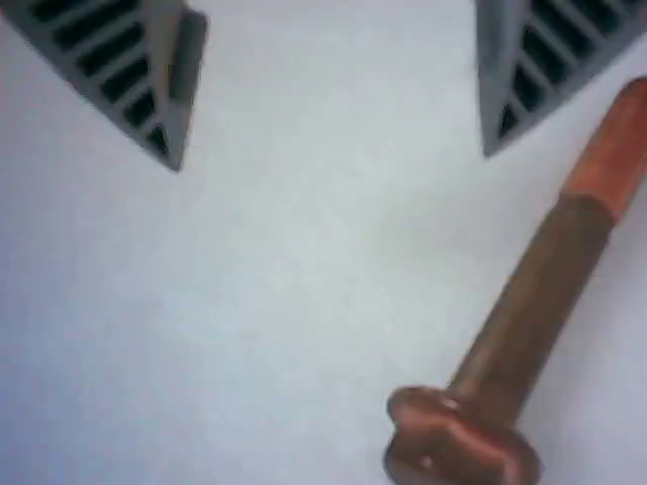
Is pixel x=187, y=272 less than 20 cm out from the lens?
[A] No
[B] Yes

[B] Yes

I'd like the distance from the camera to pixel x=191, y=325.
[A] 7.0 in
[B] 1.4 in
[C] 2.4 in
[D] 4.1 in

[A] 7.0 in

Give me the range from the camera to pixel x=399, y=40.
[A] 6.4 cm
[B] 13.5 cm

[B] 13.5 cm

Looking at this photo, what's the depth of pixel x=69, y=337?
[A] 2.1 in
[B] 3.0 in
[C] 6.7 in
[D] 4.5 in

[C] 6.7 in

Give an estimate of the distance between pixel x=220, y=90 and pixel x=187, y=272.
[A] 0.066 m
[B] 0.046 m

[A] 0.066 m

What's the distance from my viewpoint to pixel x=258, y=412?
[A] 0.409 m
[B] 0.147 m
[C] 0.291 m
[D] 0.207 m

[D] 0.207 m

